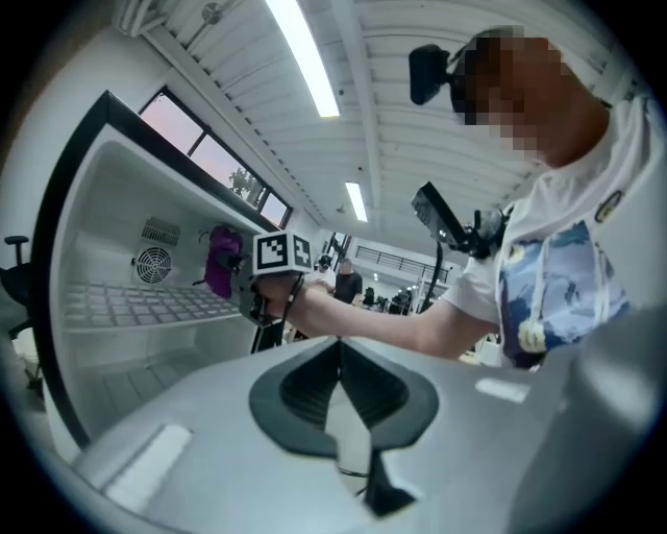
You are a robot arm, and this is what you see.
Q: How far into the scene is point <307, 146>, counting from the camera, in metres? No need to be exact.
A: Roughly 1.9m
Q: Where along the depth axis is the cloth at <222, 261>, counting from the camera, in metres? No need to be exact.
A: Roughly 0.3m
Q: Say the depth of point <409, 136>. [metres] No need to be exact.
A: Roughly 1.3m
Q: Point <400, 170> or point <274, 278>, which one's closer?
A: Point <274, 278>
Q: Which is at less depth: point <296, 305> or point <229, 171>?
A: Point <296, 305>
